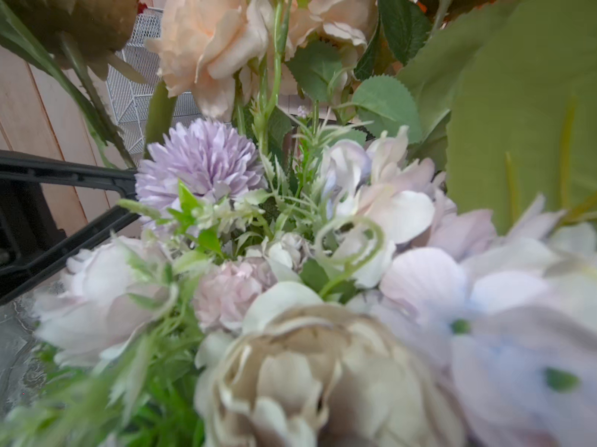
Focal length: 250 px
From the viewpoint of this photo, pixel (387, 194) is 3 in away.
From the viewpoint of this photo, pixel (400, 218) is 3 in away.
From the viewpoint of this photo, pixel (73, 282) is 3 in away.
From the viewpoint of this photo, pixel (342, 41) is 5 in away.
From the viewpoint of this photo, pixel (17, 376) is 13 in away.
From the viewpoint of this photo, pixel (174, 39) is 4 in away.
